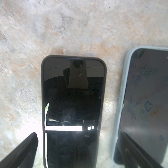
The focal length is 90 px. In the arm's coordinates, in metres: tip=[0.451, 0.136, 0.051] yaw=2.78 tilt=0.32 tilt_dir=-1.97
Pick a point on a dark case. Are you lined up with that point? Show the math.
Dark case: at (73, 102)
Going straight down, the gripper lands at: (77, 123)
Gap right in the picture ~ -0.004 m
Gap up in the picture ~ 0.027 m
Picture right, in the arm's axes = (cos(yaw), sin(yaw)) = (cos(2.78), sin(2.78)) = (-0.935, 0.354)
Picture up, in the arm's axes = (-sin(yaw), cos(yaw)) = (-0.354, -0.935)
Move = gap right * picture right + gap up * picture up = -0.004 * (-0.935, 0.354) + 0.027 * (-0.354, -0.935) = (-0.006, -0.027) m
Target = tip + move = (0.451, 0.136) + (-0.006, -0.027) = (0.445, 0.109) m
Length of the move = sqrt((-0.006)**2 + (-0.027)**2) = 0.028 m
Lined up (within 0.02 m)? 0.028 >= 0.02, so no
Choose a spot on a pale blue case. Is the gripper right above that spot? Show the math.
Pale blue case: at (155, 102)
Going straight down, the gripper lands at: (77, 123)
Gap right in the picture ~ 0.094 m
Gap up in the picture ~ 0.027 m
Picture right, in the arm's axes = (cos(yaw), sin(yaw)) = (cos(2.78), sin(2.78)) = (-0.935, 0.354)
Picture up, in the arm's axes = (-sin(yaw), cos(yaw)) = (-0.354, -0.935)
Move = gap right * picture right + gap up * picture up = 0.094 * (-0.935, 0.354) + 0.027 * (-0.354, -0.935) = (-0.097, 0.008) m
Target = tip + move = (0.451, 0.136) + (-0.097, 0.008) = (0.354, 0.144) m
Length of the move = sqrt((-0.097)**2 + 0.008**2) = 0.097 m
Lined up (within 0.02 m)? 0.097 >= 0.02, so no
